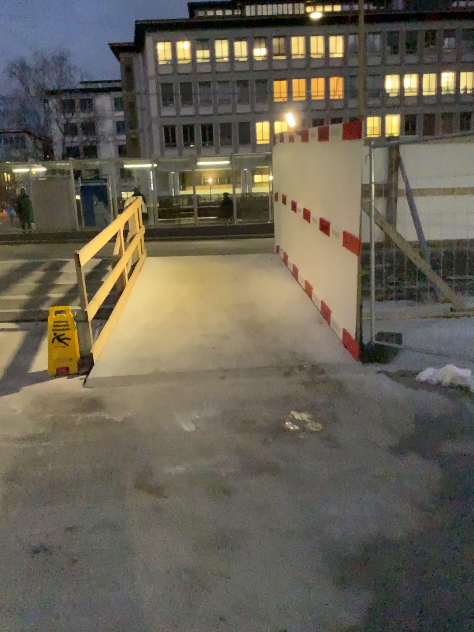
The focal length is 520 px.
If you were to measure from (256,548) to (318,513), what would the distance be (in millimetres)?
388

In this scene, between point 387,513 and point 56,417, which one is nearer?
point 387,513

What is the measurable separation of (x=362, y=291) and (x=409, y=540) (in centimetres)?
284

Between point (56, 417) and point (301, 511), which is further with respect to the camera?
point (56, 417)

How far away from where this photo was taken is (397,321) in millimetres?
4930

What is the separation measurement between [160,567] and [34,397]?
2.43m

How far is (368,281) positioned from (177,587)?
3.38 metres

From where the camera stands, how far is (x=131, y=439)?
11.1 ft

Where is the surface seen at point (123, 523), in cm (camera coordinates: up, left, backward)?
(-102, 54, -249)

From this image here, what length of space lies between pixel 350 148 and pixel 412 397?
7.29 ft

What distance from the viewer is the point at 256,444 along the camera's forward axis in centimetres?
326

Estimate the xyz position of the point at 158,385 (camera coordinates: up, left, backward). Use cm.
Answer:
(-63, 65, -434)

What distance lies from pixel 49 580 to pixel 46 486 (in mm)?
769

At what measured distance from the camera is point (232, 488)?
109 inches

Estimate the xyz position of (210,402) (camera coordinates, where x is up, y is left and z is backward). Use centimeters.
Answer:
(-71, 20, -395)

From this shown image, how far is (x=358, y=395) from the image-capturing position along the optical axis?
3.97 metres

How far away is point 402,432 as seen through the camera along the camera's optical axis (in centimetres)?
333

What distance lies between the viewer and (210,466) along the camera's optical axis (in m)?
3.01

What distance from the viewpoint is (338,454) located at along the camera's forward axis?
121 inches

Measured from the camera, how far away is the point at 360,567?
7.00ft
